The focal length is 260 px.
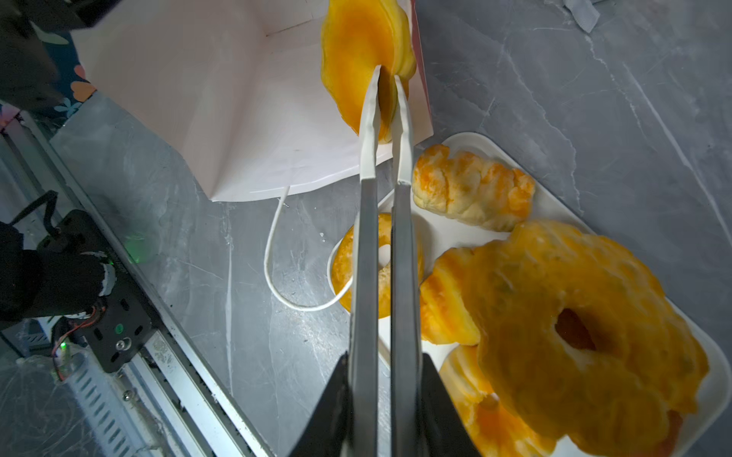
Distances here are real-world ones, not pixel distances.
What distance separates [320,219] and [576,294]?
0.24 m

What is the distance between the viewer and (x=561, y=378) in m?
0.15

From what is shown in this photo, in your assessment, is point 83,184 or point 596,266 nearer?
point 596,266

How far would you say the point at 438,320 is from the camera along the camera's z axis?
21.7cm

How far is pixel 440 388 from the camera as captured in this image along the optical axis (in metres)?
0.07

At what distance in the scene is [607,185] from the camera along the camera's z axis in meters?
0.26

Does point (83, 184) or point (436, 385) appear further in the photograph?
point (83, 184)

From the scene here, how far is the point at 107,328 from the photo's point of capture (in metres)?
0.29

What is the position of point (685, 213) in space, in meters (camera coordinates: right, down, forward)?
(0.288, -0.006, 0.244)

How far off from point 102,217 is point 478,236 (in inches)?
18.55

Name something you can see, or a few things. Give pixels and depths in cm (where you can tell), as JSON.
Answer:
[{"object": "small ring bun", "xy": [340, 257]}, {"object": "large ring", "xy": [535, 285]}, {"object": "flaky roll", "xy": [471, 189], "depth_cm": 22.7}]

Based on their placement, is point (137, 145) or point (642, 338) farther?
point (137, 145)

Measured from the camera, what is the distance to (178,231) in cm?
31.7

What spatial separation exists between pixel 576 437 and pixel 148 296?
42.2cm

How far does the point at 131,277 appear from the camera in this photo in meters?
0.31

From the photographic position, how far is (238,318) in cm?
28.4

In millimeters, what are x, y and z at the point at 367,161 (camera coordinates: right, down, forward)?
(-6, -24, 109)

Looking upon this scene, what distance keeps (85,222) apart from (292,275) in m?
0.29
